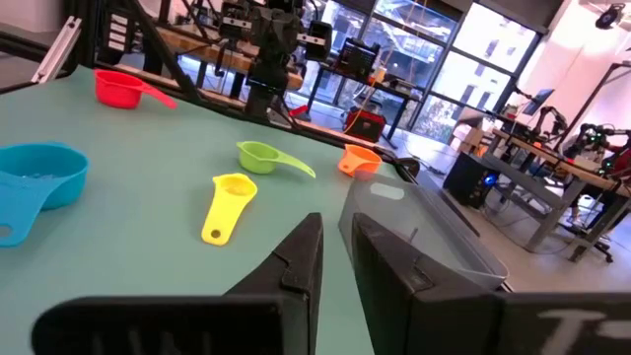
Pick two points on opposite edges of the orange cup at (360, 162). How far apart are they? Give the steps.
Physical span ~ 8.0 cm
Endpoints: (343, 156), (377, 169)
Span in pixels = sqrt((377 - 343)**2 + (169 - 156)**2) = 36 px
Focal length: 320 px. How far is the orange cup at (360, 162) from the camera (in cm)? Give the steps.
Depth = focal length * physical span / span in pixels = 320 * 8.0 / 36 = 71.1 cm
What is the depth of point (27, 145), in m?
0.336
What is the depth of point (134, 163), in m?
0.419
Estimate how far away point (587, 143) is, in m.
2.905
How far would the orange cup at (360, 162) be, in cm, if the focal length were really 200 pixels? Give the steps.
Depth = focal length * physical span / span in pixels = 200 * 8.0 / 36 = 44.4 cm
